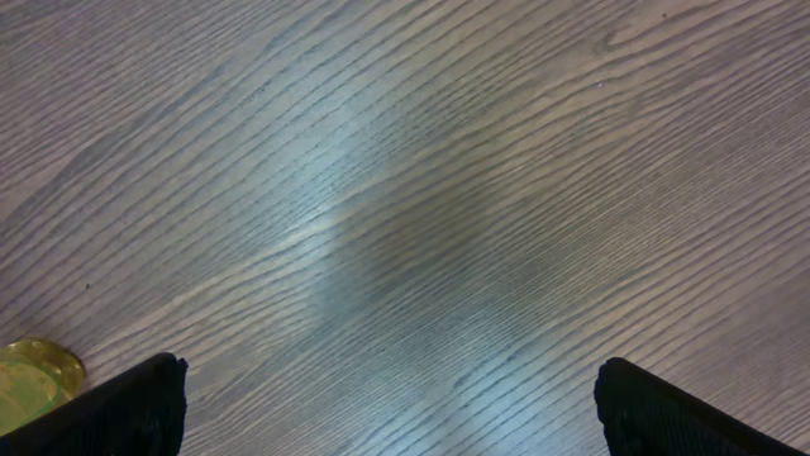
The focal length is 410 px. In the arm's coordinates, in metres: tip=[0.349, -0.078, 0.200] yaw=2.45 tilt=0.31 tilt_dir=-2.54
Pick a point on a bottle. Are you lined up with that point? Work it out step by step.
Bottle: at (41, 367)
Going straight down, the gripper lands at: (377, 238)
Error right in the image ≈ -0.227 m
Error up in the image ≈ -0.082 m
Image right, in the arm's axes = (cos(yaw), sin(yaw)) = (cos(2.45), sin(2.45)) = (-0.770, 0.638)
Image up, in the arm's axes = (-sin(yaw), cos(yaw)) = (-0.638, -0.770)
Move = error right × image right + error up × image up = -0.227 × (-0.770, 0.638) + (-0.082) × (-0.638, -0.770) = (0.227, -0.082) m
Target = tip + move = (0.349, -0.078) + (0.227, -0.082) = (0.576, -0.160) m
Distance to move = √(0.227² + (-0.082)²) = 0.241 m
Lined up (within 0.02 m)? 0.241 ≥ 0.02, so no
